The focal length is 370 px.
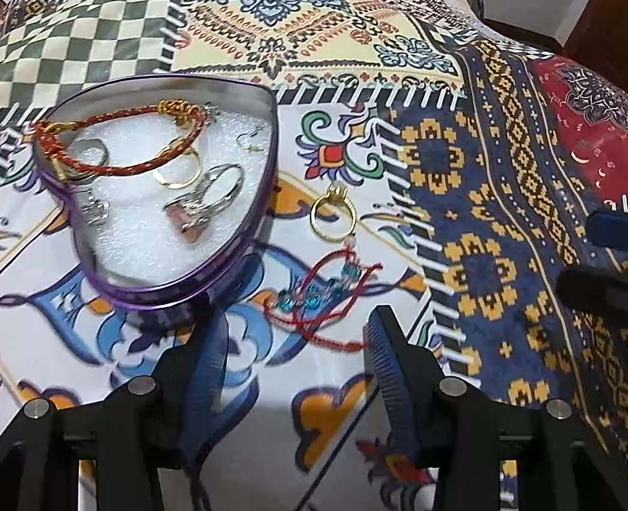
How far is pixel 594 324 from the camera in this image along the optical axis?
0.159 metres

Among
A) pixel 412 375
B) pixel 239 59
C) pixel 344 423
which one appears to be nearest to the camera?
pixel 412 375

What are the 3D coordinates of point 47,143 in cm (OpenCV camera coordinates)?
(-9.8, -3.9, 10.5)

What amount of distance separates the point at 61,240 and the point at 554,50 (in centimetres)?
249.5

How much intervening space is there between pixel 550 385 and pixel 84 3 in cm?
34.6

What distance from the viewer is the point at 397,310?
5.56 inches

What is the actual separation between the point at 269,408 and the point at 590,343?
6.34 inches

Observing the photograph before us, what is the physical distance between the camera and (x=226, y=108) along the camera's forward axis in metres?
0.143

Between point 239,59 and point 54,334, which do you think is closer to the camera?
point 54,334

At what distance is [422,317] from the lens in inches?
5.57

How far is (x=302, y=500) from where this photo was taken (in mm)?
93

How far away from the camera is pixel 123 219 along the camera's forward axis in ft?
0.377

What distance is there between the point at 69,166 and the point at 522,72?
0.288 meters

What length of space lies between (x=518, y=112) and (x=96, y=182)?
0.249 meters

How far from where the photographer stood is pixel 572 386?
13.5 cm

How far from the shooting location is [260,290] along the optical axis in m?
0.134

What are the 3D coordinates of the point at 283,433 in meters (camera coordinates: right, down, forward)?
(-0.009, 0.057, 0.107)

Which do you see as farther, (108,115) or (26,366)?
(108,115)

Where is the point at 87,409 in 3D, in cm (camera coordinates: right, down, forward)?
(-5.3, 3.8, 7.0)

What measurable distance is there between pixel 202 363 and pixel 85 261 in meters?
0.047

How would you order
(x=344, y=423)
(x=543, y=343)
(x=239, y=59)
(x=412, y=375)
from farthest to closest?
(x=239, y=59)
(x=543, y=343)
(x=344, y=423)
(x=412, y=375)

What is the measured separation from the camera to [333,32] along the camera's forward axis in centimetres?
18.6

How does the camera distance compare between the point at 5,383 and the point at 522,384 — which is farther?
the point at 522,384
